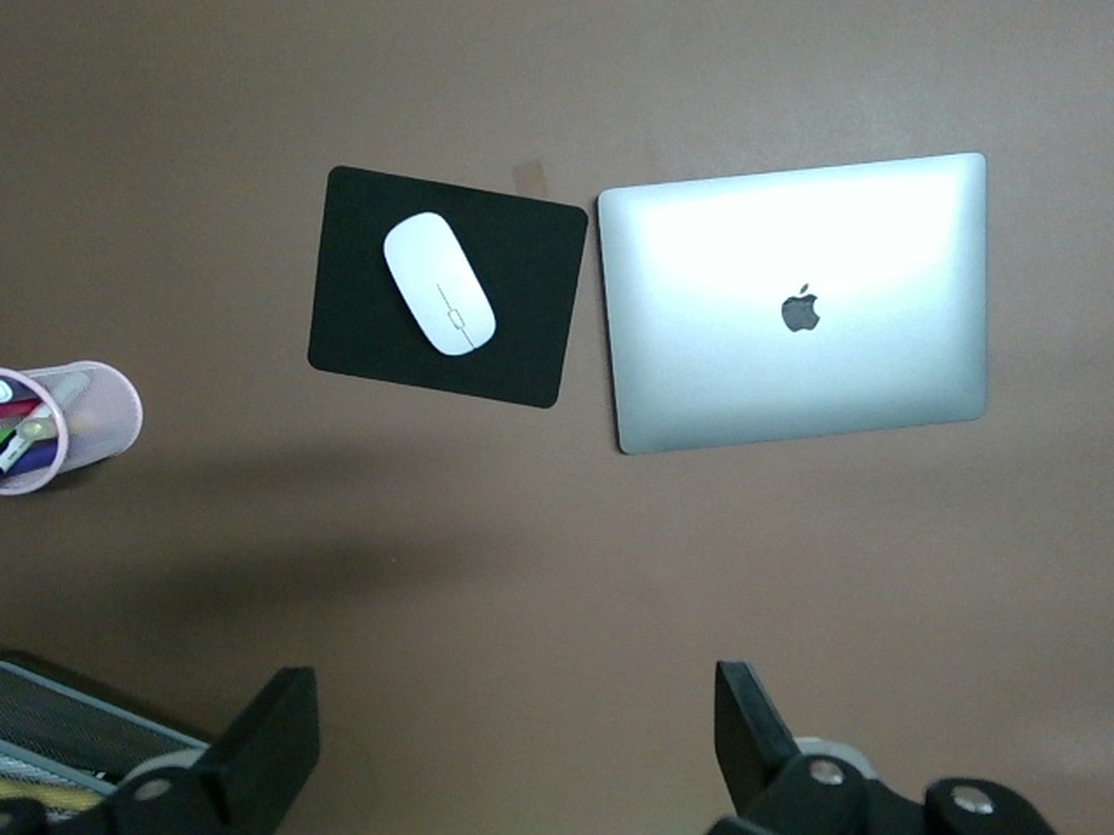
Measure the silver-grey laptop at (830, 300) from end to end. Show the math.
Actual size ≈ 30.3 cm
Edges: (607, 323), (985, 285)
Apparent size = √((985 − 607)² + (323 − 285)²) = 380 px
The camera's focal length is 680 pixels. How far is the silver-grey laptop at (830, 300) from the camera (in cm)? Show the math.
Depth = focal length × actual size / apparent size = 680 × 30.3 / 380 = 54.2 cm
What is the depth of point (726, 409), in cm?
54.9
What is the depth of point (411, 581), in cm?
58.1
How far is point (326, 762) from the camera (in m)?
0.611
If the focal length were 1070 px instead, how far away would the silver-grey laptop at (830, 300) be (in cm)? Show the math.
Depth = focal length × actual size / apparent size = 1070 × 30.3 / 380 = 85.3 cm
